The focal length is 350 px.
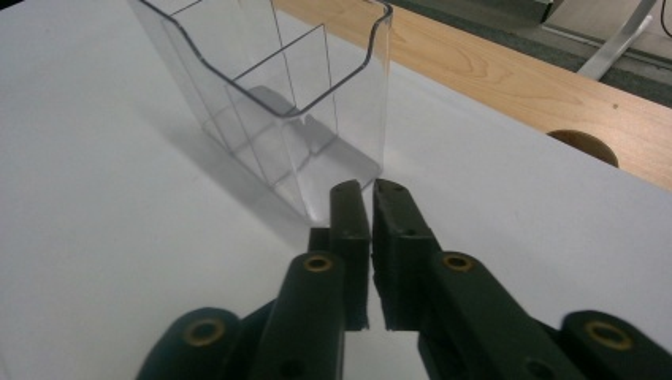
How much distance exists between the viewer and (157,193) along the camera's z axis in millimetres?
218

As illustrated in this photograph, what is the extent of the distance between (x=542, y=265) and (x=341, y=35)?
0.515 feet

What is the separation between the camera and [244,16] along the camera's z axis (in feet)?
0.69

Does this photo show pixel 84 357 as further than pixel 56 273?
No

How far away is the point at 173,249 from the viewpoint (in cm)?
19.5

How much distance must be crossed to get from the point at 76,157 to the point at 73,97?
0.243 ft

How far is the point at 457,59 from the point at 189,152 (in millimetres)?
235

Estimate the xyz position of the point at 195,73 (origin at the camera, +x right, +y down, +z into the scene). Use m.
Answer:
(-0.068, -0.057, 0.167)

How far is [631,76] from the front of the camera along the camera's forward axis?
1.15m

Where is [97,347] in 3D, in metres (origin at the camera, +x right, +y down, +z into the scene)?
(-0.117, 0.078, 0.167)

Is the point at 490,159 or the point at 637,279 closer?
the point at 637,279

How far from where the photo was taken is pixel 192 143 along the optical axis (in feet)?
0.79

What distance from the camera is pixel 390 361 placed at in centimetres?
15.4

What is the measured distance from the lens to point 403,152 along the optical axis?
221 millimetres

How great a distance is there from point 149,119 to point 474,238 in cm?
24.0

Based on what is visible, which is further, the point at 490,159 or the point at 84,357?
the point at 490,159

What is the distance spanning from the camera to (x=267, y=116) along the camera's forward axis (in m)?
0.13

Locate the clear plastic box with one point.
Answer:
(278, 87)
